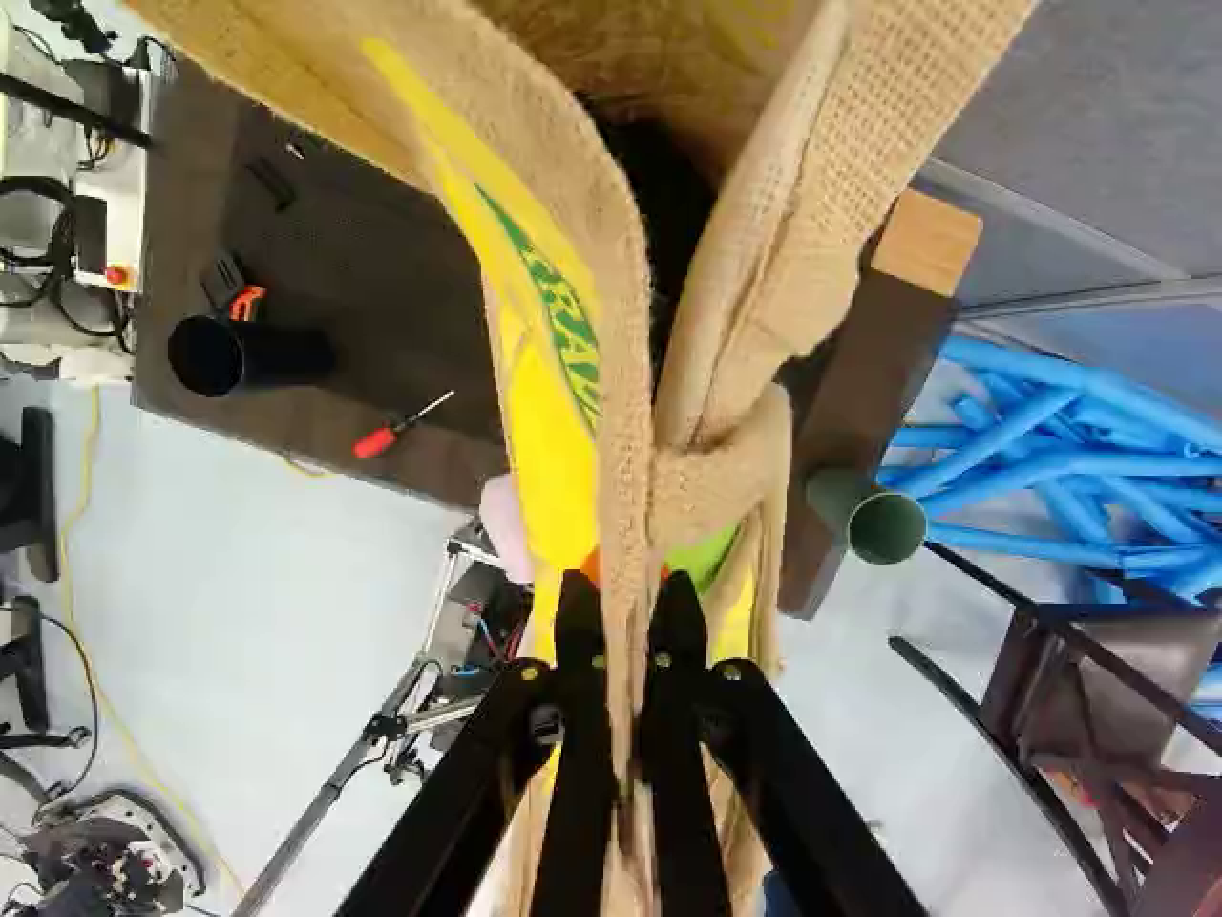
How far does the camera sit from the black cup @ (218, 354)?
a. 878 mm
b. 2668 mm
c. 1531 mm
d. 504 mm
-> d
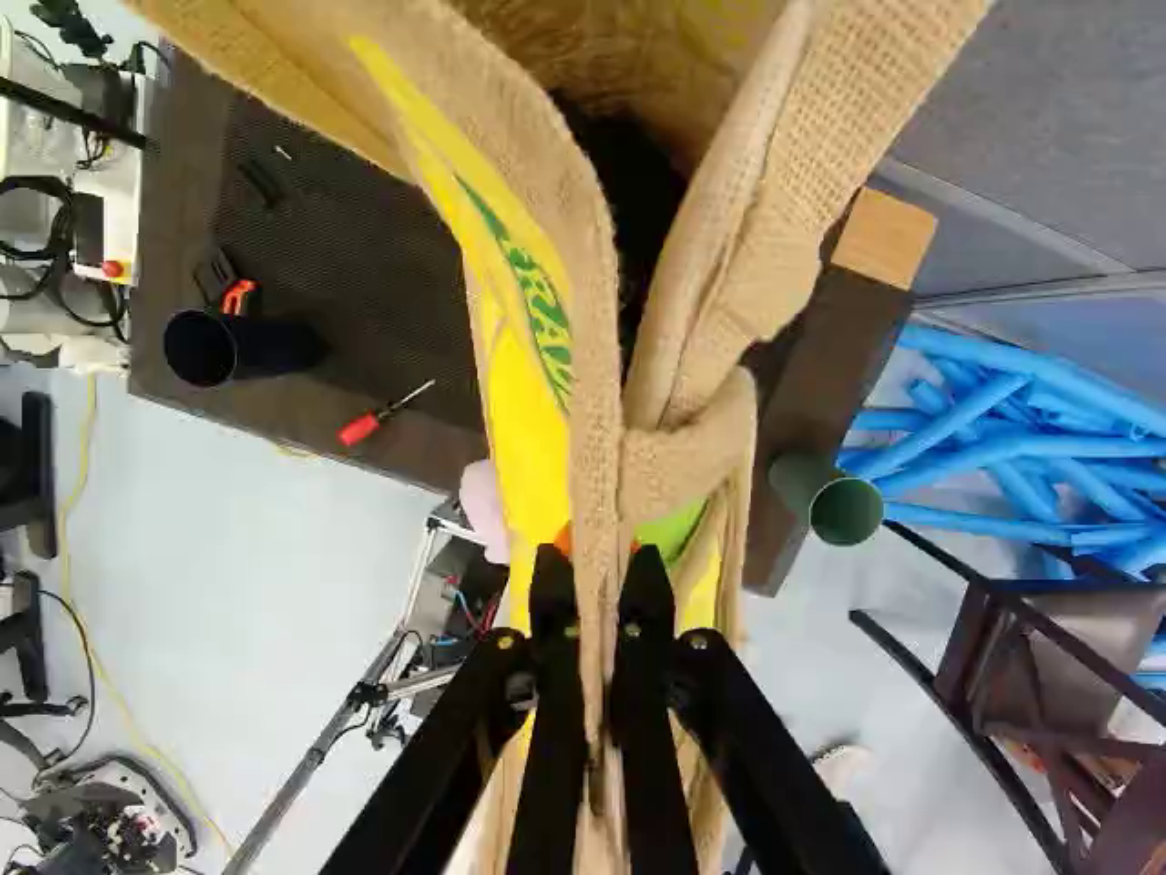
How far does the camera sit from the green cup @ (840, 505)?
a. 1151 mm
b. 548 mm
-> b
